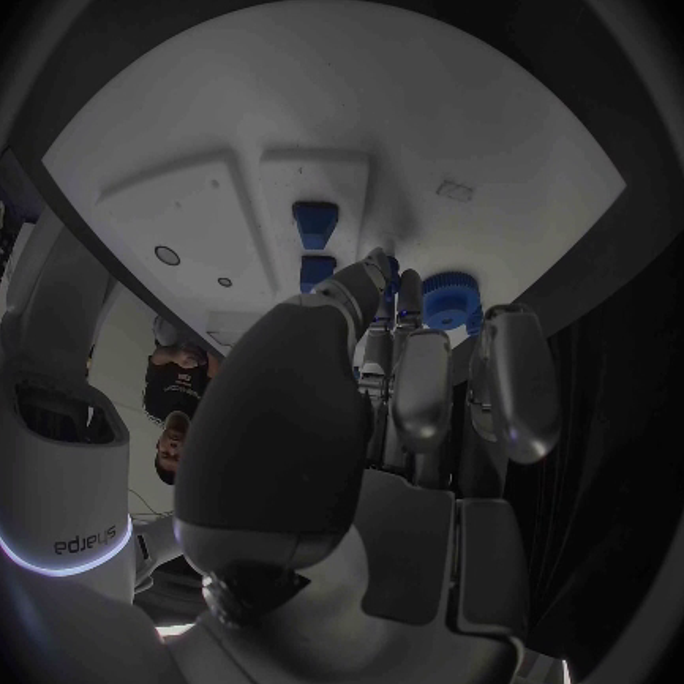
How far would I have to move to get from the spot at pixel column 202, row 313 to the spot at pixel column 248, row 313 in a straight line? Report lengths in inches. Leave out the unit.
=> 2.7
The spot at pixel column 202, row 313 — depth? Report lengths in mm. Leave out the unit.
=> 230
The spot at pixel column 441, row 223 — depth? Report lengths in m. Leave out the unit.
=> 0.114
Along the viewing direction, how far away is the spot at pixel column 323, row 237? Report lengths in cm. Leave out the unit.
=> 9.7
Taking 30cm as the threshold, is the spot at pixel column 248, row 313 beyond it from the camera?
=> No.
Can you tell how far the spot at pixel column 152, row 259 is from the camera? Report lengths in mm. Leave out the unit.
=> 130
